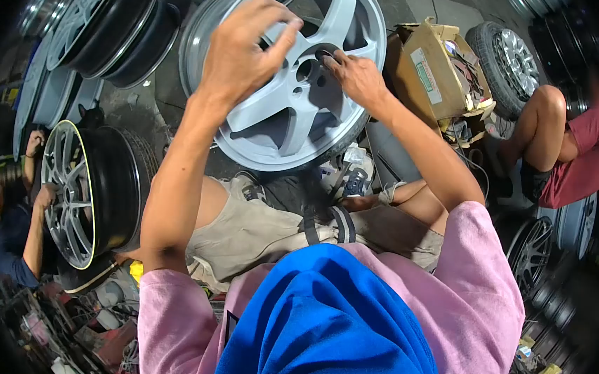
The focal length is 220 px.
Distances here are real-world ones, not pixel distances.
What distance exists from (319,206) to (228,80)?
2.089ft

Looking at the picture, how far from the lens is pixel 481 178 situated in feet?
2.360

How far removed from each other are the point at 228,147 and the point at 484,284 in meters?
0.436

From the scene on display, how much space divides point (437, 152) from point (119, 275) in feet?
5.488

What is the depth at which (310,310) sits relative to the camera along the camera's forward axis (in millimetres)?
182

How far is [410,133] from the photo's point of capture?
0.315 m

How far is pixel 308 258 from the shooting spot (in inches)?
11.43

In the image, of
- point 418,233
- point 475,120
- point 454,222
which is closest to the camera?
point 454,222

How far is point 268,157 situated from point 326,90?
0.686 ft

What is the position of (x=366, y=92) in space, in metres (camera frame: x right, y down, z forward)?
(0.121, -0.172, 0.354)

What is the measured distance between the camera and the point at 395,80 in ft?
2.211

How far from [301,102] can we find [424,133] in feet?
0.850

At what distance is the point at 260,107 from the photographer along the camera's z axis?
0.357 metres

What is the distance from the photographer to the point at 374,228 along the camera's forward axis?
1.568 feet

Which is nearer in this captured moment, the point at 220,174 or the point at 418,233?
the point at 418,233

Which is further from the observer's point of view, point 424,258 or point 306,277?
point 424,258

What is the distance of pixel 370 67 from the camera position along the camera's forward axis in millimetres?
345

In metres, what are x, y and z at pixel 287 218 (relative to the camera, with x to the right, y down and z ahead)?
(-0.027, 0.069, 0.469)

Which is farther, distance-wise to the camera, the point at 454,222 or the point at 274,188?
the point at 274,188

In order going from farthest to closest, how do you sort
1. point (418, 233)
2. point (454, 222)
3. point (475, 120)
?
1. point (475, 120)
2. point (418, 233)
3. point (454, 222)

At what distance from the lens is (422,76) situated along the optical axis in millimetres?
540

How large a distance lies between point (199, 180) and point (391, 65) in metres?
0.756

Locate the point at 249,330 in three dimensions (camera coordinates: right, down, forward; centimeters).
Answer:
(-5.3, 15.2, 18.7)
